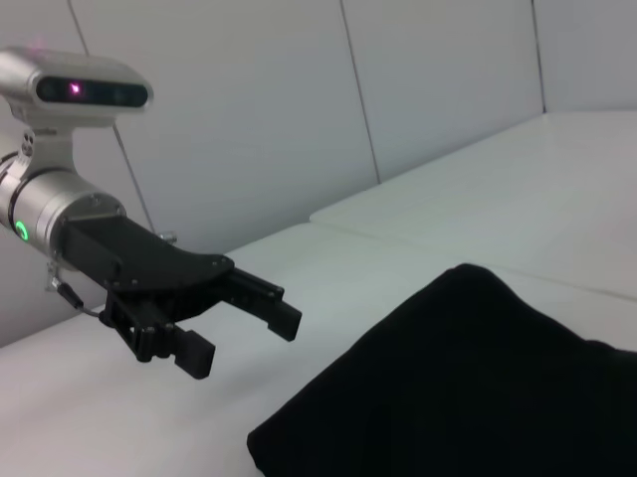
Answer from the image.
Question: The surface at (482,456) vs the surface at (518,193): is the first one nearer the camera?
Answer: yes

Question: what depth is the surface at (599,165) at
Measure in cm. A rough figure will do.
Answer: The depth is 81 cm.

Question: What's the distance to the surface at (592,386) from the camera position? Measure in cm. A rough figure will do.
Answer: About 40 cm.

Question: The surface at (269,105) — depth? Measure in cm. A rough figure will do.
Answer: Looks like 91 cm.

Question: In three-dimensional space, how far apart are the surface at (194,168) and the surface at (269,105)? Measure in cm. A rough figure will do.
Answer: About 15 cm, straight-line.

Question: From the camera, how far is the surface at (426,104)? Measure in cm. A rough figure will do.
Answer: Maybe 105 cm.

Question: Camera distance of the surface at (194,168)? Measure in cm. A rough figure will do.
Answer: Looks like 87 cm.

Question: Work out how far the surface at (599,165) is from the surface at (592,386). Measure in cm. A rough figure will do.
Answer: Approximately 49 cm.

